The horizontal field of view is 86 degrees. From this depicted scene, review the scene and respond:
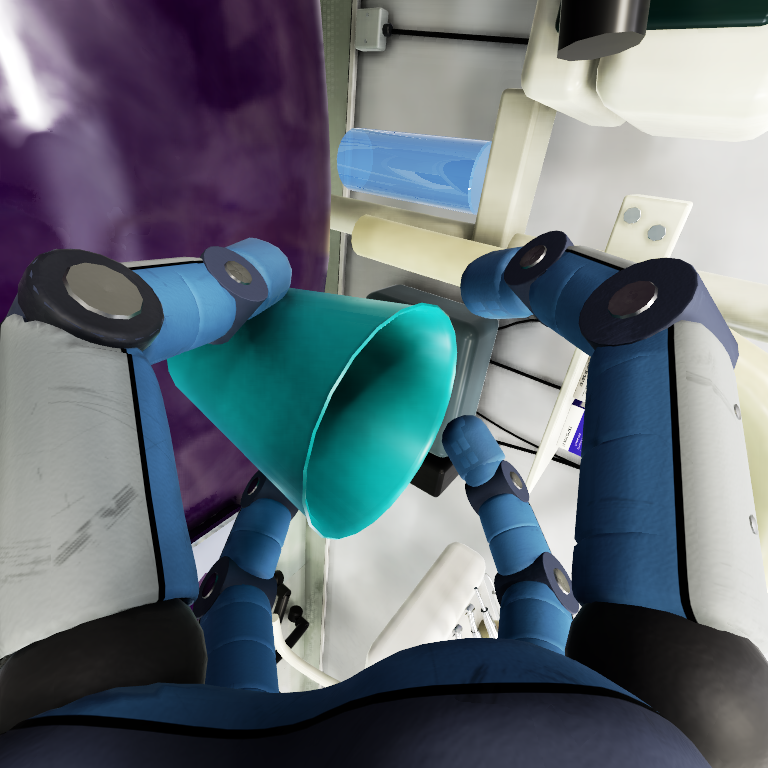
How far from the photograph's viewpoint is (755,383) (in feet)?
1.004

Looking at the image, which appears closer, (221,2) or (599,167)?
(221,2)

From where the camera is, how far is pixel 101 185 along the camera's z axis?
0.624 feet

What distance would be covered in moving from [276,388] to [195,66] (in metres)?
0.210

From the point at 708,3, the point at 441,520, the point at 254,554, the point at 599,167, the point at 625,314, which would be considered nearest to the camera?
the point at 625,314

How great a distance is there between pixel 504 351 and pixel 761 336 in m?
0.471

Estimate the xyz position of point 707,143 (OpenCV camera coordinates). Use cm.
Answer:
(42.2, -31.4, 53.7)

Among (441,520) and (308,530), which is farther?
(308,530)

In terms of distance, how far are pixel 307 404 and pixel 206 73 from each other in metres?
0.221

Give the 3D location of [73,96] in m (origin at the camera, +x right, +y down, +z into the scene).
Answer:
(-0.131, -0.122, 0.174)

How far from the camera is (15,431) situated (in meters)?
0.048

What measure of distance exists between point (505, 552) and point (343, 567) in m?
1.480

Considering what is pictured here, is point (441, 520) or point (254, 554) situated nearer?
point (254, 554)

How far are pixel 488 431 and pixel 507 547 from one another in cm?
4.0

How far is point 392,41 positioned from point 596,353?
897 millimetres

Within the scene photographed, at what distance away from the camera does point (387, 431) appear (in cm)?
14.9

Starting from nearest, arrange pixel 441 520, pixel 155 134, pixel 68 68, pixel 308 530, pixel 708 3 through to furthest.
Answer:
pixel 68 68
pixel 155 134
pixel 708 3
pixel 441 520
pixel 308 530

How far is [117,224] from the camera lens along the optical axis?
7.89 inches

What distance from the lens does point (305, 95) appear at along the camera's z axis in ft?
0.888

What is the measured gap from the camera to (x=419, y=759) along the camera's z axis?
2.4 centimetres

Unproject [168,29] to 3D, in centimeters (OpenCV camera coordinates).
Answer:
(-10.3, -16.9, 19.6)

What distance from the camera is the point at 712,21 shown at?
0.237 m

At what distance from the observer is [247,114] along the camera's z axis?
0.238 m
